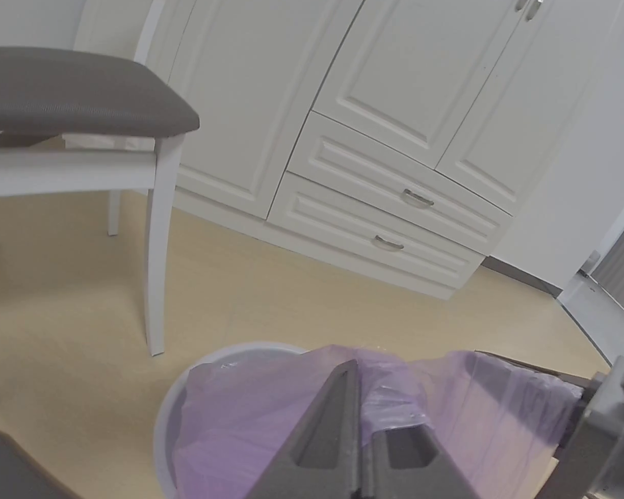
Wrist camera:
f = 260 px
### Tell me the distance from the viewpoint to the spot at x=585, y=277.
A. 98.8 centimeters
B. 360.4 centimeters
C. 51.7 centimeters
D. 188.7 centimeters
B

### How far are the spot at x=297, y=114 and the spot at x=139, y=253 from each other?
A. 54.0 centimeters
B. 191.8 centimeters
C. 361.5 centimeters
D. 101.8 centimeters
A

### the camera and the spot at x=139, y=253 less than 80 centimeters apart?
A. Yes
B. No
A

